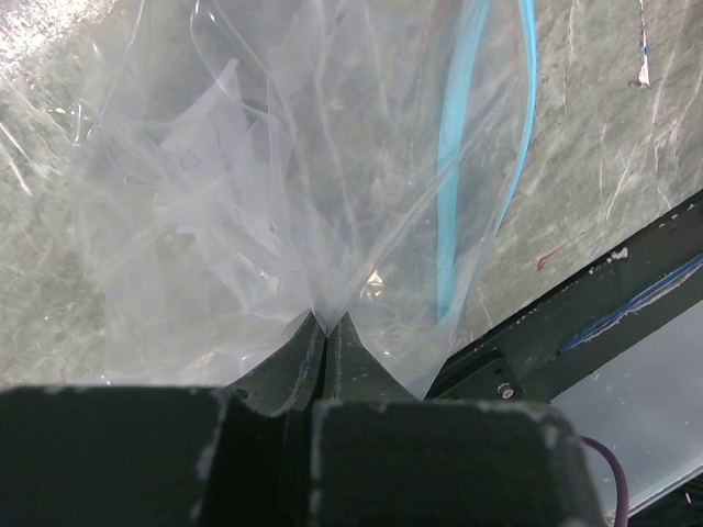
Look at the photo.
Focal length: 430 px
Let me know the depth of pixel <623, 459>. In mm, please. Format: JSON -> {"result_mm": 520}
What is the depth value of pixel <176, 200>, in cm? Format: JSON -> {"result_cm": 20.3}
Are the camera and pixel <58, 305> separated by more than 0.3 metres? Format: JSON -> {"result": false}
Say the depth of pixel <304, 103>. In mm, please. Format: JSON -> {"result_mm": 196}
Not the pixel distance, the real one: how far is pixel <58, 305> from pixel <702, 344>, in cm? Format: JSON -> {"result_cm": 53.9}
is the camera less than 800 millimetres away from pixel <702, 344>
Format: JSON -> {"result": true}
